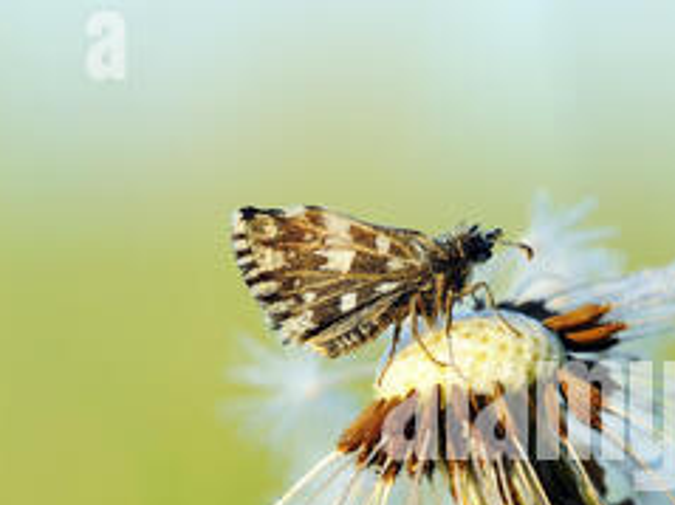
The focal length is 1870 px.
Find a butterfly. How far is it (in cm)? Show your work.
Location: (351, 275)
Edges: (238, 266), (529, 252)
Size in the image = sqrt((529 - 238)**2 + (266 - 252)**2) = 291 px
Actual size ~ 1.4 cm
Depth = focal length * actual size / size in the image = 1870 * 1.4 / 291 = 9.0 cm
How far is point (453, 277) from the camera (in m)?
0.091
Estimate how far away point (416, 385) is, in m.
0.090
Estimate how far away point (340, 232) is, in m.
0.089
